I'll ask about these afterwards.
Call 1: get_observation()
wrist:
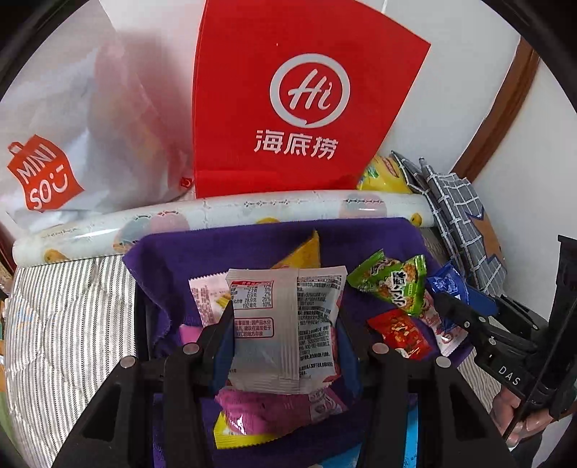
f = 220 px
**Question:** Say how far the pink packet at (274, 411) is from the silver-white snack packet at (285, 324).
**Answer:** 61 mm

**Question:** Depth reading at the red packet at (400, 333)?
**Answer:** 181 mm

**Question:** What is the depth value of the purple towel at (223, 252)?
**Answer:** 204 mm

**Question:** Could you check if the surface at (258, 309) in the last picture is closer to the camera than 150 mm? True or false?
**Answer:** true

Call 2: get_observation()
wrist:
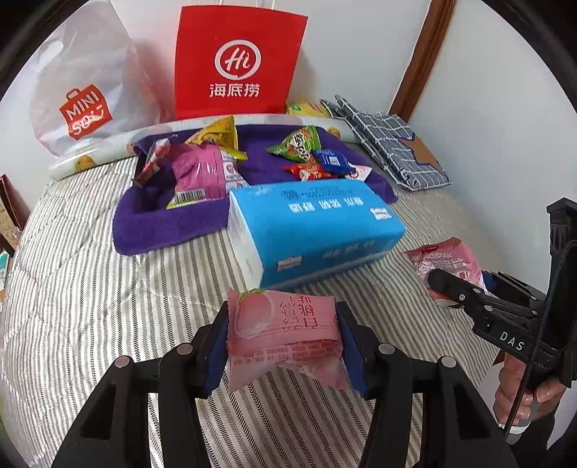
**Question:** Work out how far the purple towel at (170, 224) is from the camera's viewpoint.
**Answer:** 184 mm

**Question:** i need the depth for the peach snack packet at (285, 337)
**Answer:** 90 mm

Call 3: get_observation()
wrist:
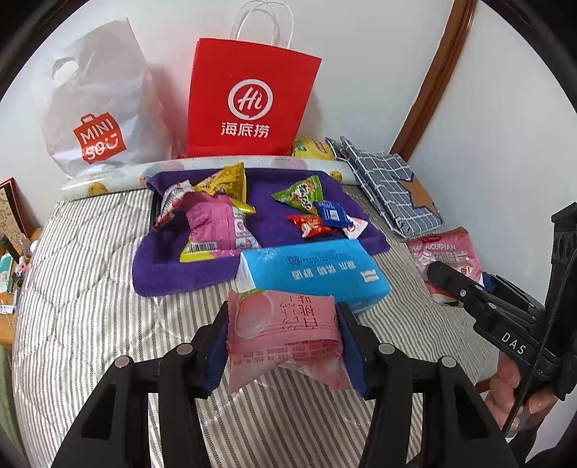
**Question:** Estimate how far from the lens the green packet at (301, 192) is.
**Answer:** 355 mm

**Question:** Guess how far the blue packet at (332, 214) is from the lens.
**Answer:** 331 mm

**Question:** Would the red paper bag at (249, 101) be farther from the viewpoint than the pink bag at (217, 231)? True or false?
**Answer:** true

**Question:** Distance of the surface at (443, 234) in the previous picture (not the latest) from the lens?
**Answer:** 313 mm

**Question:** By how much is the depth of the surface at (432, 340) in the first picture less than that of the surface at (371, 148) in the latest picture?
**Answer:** 469 mm

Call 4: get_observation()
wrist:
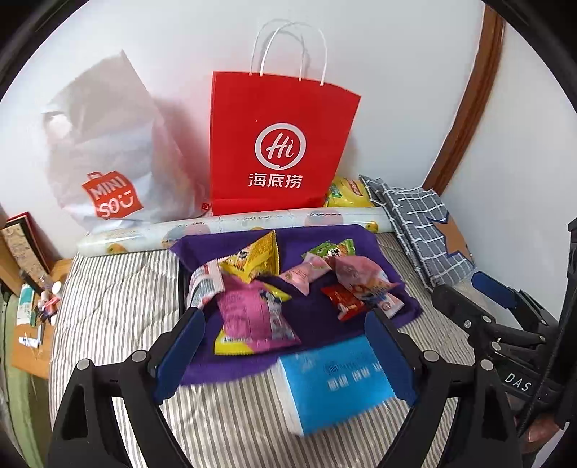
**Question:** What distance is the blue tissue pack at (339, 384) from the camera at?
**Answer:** 187 mm

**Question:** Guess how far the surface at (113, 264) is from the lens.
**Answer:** 295 mm

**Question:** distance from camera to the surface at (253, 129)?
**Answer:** 297 mm

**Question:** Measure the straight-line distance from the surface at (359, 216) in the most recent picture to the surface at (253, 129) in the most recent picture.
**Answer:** 270 mm

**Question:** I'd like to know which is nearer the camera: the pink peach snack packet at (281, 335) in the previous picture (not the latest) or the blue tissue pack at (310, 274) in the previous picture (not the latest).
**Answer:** the pink peach snack packet

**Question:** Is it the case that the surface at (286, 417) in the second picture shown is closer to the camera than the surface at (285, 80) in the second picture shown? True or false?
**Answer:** true

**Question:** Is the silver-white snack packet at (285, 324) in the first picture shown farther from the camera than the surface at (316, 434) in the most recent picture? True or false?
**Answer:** false

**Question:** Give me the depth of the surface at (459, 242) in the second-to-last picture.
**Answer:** 127 mm

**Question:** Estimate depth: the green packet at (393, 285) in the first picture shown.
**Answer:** 200 mm

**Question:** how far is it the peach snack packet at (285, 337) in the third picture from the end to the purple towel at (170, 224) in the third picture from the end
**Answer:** 154 mm

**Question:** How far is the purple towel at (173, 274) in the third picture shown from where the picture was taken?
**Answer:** 209 mm

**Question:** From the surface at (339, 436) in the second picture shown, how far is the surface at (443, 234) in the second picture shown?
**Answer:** 348 mm

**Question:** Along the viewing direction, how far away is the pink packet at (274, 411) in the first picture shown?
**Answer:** 106 mm

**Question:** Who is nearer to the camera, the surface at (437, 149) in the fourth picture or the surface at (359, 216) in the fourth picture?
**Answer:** the surface at (359, 216) in the fourth picture

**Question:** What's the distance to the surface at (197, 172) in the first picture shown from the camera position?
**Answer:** 222 mm

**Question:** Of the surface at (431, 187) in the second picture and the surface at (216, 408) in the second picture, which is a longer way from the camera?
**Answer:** the surface at (431, 187) in the second picture

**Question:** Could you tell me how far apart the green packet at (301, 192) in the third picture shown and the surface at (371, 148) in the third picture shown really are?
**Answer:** 476 mm

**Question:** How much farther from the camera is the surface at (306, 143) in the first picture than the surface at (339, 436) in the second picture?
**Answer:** 106 mm

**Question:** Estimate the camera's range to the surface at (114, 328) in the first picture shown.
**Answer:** 148 mm

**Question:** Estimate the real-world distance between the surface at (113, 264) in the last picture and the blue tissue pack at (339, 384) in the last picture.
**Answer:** 379 mm

